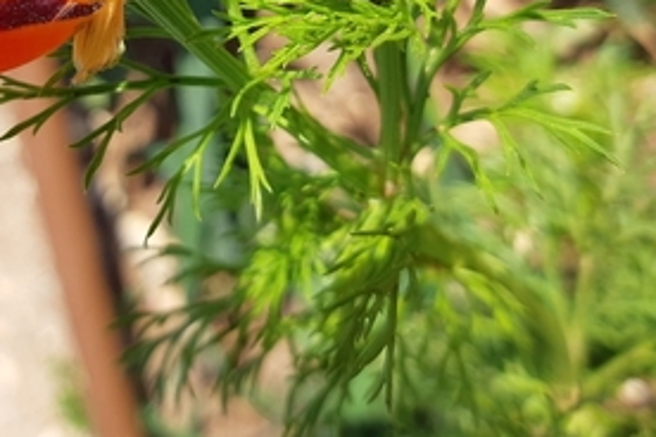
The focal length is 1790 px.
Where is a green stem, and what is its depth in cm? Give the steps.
Position in the image: (393, 100)
Opposite edges: (390, 41), (395, 169)
Span in pixels = sqrt((395 - 390)**2 + (169 - 41)**2) = 128 px
True span ~ 1.1 cm
Distance from the camera = focal length * true span / span in pixels = 1790 * 1.1 / 128 = 15.4 cm
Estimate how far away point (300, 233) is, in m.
0.16
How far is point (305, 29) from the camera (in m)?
0.14
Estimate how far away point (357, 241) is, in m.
0.16
